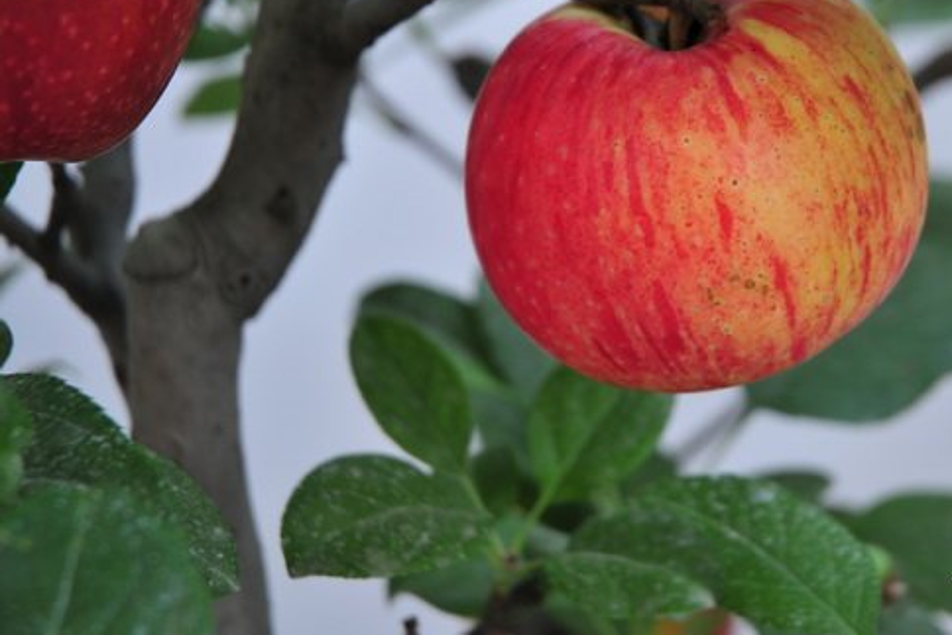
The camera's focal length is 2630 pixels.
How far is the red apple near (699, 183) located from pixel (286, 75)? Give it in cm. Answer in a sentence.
The vector from the red apple near (699, 183) to pixel (286, 75) has a length of 9.9 cm.
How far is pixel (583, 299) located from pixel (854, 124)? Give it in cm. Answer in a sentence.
The vector from pixel (583, 299) to pixel (854, 124) has a length of 5.4 cm.
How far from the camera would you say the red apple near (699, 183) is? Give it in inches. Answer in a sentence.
The red apple near (699, 183) has a depth from the camera of 16.8 in.
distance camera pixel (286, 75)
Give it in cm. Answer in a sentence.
Seen from the camera, pixel (286, 75) lies at a depth of 48.7 cm.
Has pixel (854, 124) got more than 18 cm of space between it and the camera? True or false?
True
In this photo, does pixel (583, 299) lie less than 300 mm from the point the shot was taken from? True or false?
False
